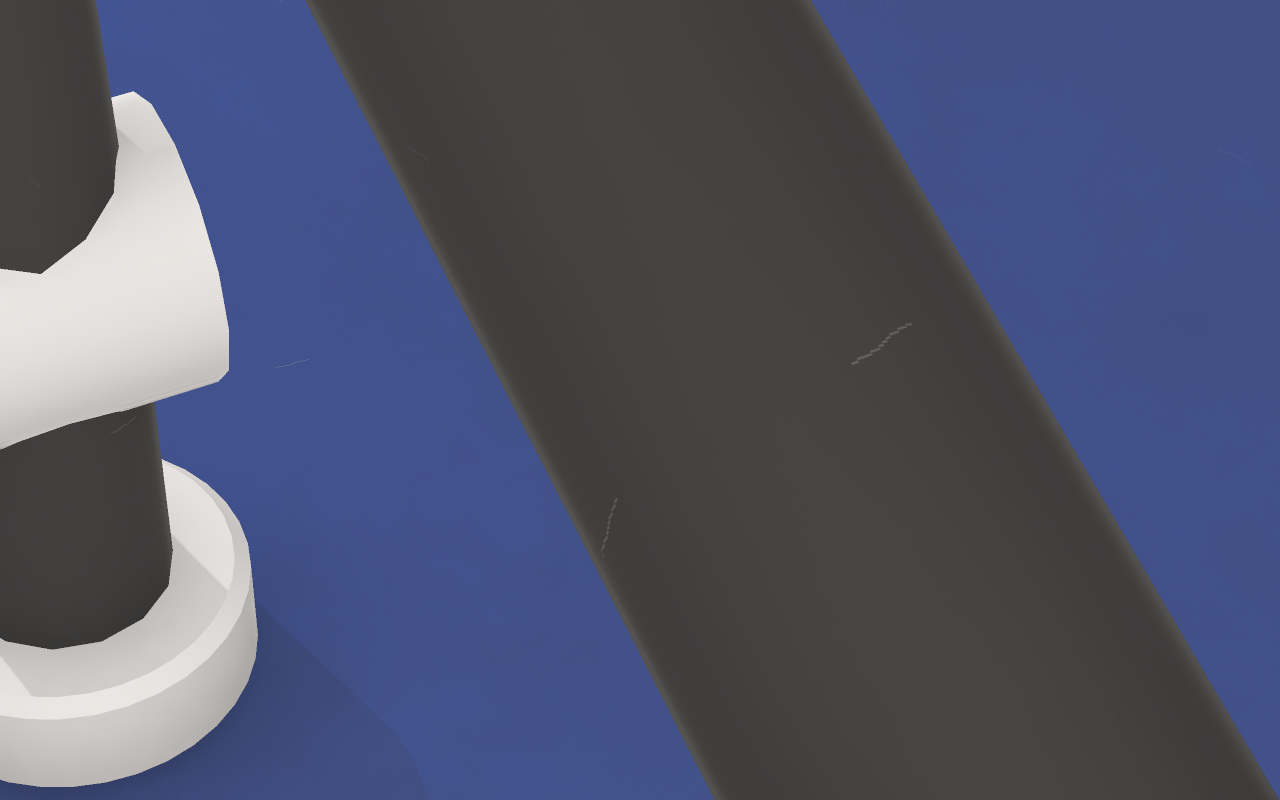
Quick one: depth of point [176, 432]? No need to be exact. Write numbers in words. Ninety-nine centimetres
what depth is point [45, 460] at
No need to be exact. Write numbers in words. Eighty-four centimetres
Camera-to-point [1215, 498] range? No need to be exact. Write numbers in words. Ninety-seven centimetres
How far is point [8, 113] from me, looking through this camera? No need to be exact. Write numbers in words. Seventy-seven centimetres
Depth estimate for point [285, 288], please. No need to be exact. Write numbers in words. One hundred three centimetres
